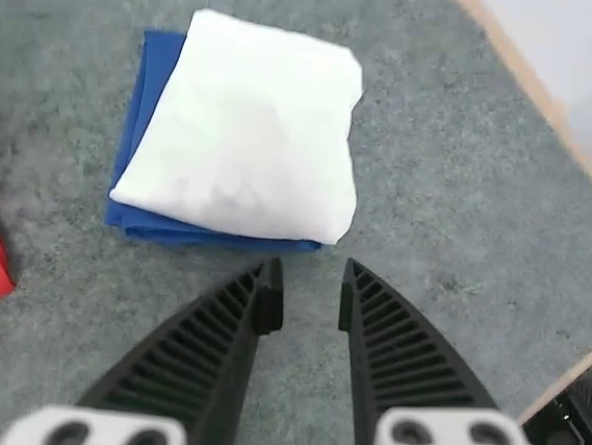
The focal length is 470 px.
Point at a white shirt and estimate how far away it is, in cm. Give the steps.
Pixel: (253, 144)
Opposite edges: (157, 103), (351, 159)
Span in the image = sqrt((351 - 157)^2 + (159 - 103)^2) = 202 px
Real span ≈ 12.1 cm
Distance from the camera = focal length * real span / span in the image = 470 * 12.1 / 202 = 28.2 cm
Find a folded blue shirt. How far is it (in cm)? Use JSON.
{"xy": [153, 81], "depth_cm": 29.2}
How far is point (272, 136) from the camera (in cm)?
28.3
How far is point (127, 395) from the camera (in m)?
0.082
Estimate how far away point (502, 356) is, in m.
0.323
